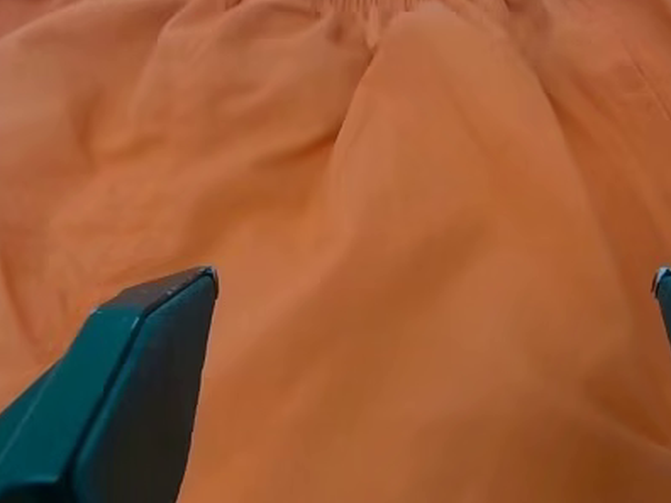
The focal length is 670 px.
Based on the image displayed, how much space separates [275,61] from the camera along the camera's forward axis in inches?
9.13

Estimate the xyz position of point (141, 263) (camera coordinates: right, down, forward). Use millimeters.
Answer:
(-57, 3, 199)

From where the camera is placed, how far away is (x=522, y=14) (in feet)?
0.73

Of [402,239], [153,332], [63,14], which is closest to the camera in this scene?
[153,332]

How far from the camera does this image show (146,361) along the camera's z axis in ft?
0.25

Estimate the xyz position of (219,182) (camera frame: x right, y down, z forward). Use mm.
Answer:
(-36, -22, 209)

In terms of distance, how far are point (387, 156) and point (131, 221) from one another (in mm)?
80

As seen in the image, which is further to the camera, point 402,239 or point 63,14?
point 63,14

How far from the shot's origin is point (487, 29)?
217 millimetres

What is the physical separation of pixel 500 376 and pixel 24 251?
0.484ft

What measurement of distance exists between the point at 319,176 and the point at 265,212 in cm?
2.0

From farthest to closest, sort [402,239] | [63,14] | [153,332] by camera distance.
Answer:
[63,14] > [402,239] > [153,332]

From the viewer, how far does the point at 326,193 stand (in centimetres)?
19.9

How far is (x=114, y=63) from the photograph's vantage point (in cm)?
23.6

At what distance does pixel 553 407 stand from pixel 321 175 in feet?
0.33

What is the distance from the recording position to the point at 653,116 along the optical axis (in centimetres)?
18.4

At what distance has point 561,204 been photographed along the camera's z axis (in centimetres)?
17.5

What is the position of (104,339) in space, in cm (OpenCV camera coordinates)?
(-2.6, 1.0, 7.5)

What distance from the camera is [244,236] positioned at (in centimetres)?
19.7

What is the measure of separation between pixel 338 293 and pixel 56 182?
105 millimetres

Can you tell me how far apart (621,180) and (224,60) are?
13.5 centimetres

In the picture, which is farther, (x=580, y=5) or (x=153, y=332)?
(x=580, y=5)
